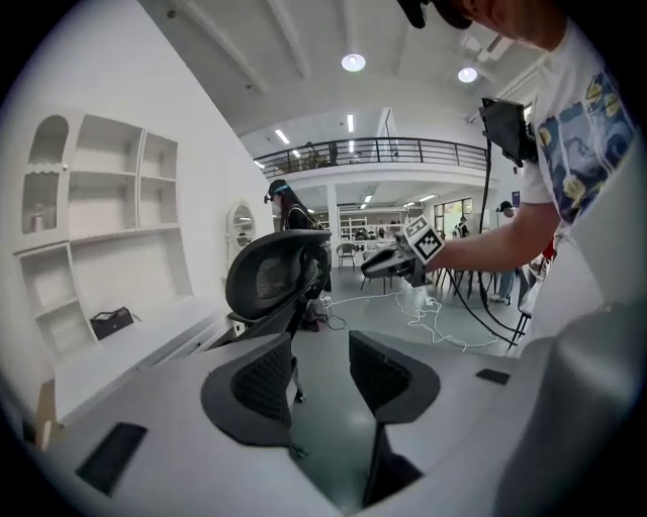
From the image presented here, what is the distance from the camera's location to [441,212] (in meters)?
5.157

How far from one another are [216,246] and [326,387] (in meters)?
1.571

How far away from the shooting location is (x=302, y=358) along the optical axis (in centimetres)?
118.3

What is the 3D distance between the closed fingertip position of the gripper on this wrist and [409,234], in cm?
29.9

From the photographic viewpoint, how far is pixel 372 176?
12.086 feet

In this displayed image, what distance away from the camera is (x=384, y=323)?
5.137ft

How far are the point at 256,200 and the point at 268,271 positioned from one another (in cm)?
228.1

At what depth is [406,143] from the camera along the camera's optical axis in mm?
3403

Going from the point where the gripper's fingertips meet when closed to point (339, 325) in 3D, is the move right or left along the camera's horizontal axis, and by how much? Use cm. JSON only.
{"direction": "right", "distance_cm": 18.1}

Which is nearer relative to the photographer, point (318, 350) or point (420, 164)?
point (318, 350)

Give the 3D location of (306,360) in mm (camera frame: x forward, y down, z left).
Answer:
(1157, 883, 135)

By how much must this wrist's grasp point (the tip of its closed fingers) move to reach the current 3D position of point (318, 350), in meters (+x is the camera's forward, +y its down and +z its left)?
(1.167, 0.804, 0.041)

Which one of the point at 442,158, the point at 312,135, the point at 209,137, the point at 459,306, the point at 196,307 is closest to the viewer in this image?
the point at 196,307

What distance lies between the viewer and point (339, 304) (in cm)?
214.4

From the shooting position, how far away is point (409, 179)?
3.507 meters

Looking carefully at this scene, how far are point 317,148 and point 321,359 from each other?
16.905ft

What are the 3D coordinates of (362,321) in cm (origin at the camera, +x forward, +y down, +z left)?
(166.8, 74.1, -46.3)

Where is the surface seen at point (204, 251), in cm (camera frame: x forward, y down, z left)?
(116.7, -5.6, 105.3)

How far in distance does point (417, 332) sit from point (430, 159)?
463.3 centimetres

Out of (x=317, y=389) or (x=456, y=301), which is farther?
(x=456, y=301)

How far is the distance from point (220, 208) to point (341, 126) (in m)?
4.892

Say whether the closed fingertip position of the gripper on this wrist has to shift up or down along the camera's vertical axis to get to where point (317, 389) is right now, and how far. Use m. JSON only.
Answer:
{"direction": "down", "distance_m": 0.865}

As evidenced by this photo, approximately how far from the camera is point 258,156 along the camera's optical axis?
470.4 cm

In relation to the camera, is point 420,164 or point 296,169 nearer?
point 420,164

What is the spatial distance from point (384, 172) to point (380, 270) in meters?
4.286

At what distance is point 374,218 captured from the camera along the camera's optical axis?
16.009 feet

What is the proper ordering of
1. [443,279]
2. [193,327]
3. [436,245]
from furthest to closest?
1. [443,279]
2. [193,327]
3. [436,245]
